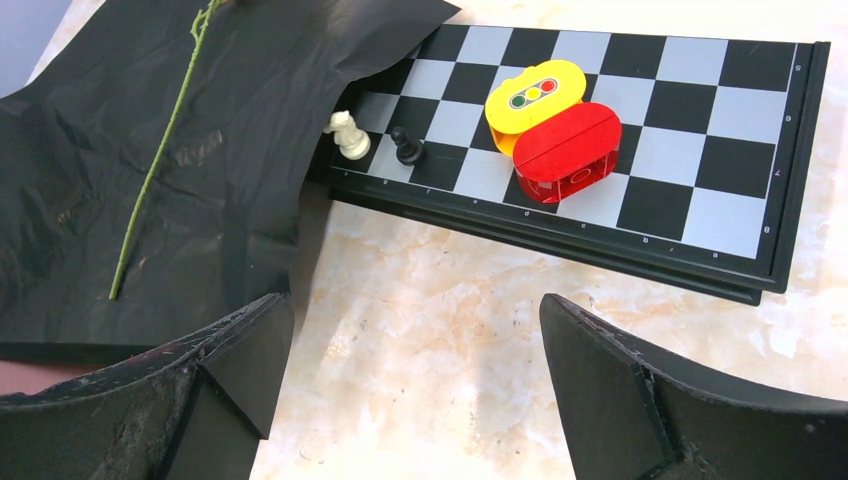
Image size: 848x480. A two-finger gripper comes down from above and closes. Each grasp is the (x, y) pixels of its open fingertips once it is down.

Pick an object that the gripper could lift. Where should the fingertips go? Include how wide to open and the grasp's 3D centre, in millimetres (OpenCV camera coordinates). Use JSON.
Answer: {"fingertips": [[485, 158], [602, 91]], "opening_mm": 87, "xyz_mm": [78, -78, 287]}

